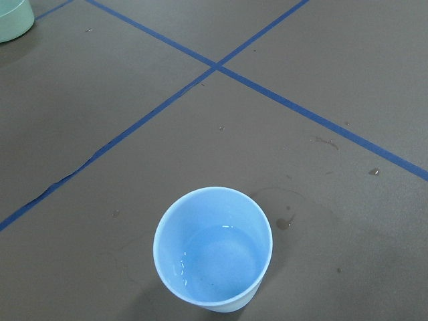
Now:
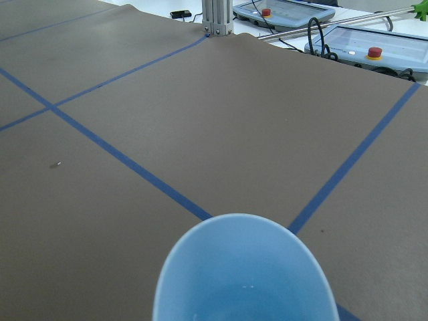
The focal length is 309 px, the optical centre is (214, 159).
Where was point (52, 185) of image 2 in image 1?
[88, 41]
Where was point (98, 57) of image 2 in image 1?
out of view
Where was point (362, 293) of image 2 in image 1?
[267, 78]
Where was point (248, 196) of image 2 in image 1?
[212, 38]
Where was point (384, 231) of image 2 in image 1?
[294, 50]
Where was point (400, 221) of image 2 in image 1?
[307, 44]
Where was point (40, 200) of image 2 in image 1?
[82, 49]
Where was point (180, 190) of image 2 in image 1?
[169, 38]
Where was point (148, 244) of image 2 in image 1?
[148, 65]
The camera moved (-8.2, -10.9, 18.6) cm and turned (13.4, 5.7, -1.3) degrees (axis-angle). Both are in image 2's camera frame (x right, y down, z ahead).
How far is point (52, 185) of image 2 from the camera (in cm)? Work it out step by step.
Same point in image 1: (88, 41)
Lens distortion: small
With the camera's turn undone = (88, 41) rotated by (-13.4, -5.7, 1.3) degrees = (61, 112)
Parallax in y = 112 - 185 = -73 px
Pixels from centre = 112 - 159 = -47 px
Depth = (focal length × move down - pixels from centre × move ahead) / parallax = (309 × (-10.9) - (-47) × 18.6) / (-73) = (-3368.1 - (-874.2)) / (-73) = -2493.9 / (-73) = 34.2 cm
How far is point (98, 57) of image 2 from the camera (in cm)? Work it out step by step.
Same point in image 1: out of view, so can't triangulate
Depth ≈ 61.7 cm
